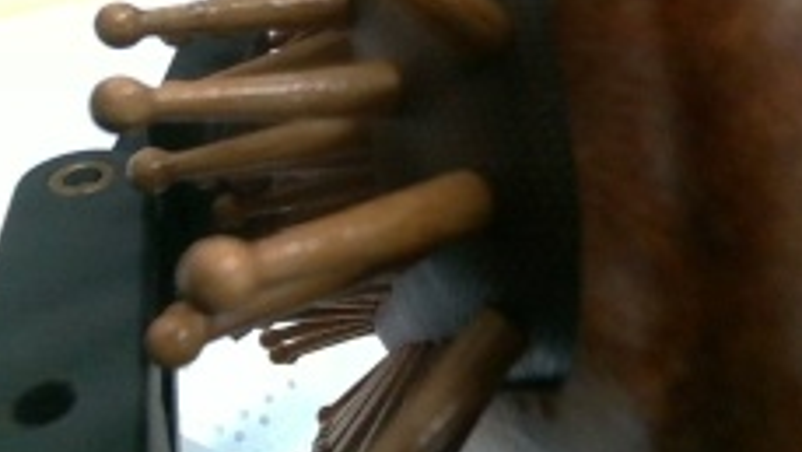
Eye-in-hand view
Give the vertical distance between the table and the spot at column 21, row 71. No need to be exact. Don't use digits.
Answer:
zero inches
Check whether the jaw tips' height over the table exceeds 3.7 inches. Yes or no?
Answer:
yes
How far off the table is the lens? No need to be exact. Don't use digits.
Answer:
ten inches
